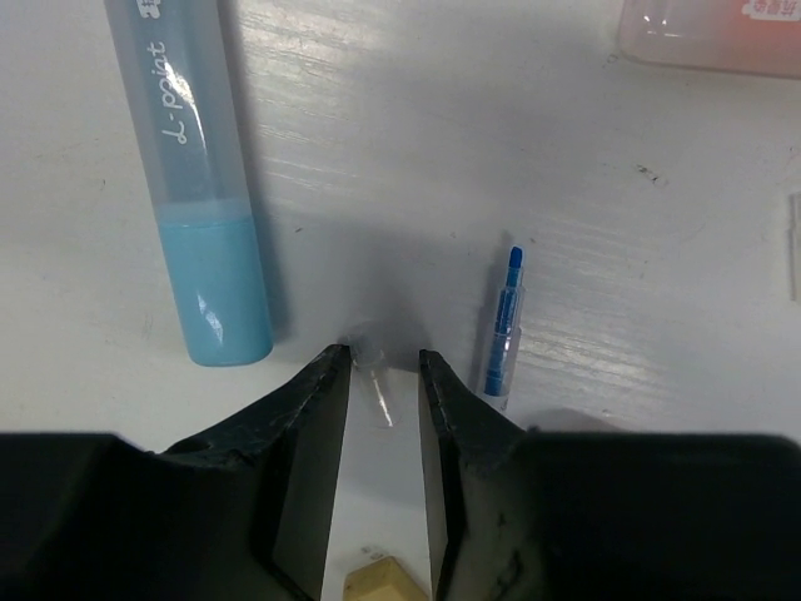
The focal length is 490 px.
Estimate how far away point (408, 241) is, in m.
0.137
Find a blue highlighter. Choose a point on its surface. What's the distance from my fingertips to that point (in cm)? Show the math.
Where the fingertips would meet: at (380, 359), depth ≈ 14.9 cm
Blue highlighter: at (168, 40), depth ≈ 10.6 cm
Ahead = object depth − fingertip depth = 10.6 − 14.9 = -4.3 cm
Right of the fingertips ≈ -4.5 cm
Down from the fingertips ≈ -7.4 cm
Straight-line distance = √(ahead² + right² + down²) = √((-4.3)² + (-4.5)² + (-7.4)²) = 9.7 cm
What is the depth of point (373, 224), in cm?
13.5
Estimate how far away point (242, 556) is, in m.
0.063
